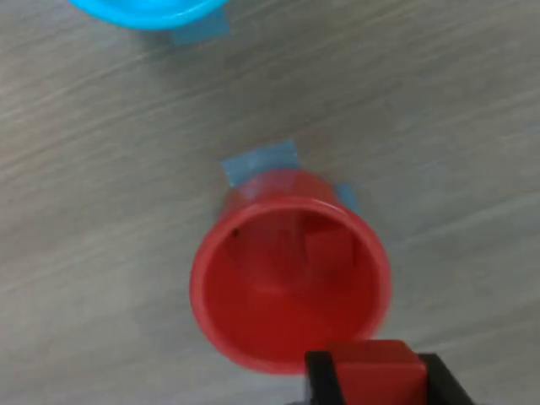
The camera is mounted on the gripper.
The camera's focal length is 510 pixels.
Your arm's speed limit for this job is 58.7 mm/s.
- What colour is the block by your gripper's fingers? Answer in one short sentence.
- The block is red.
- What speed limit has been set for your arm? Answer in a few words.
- 58.7 mm/s
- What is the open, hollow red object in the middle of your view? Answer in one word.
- Cup
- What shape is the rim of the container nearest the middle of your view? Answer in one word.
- Round
- Looking at this photo, what's the depth of the red cup at pixel (253, 321)? No need to be exact. Tell me briefly.
- Depth: 28 cm.
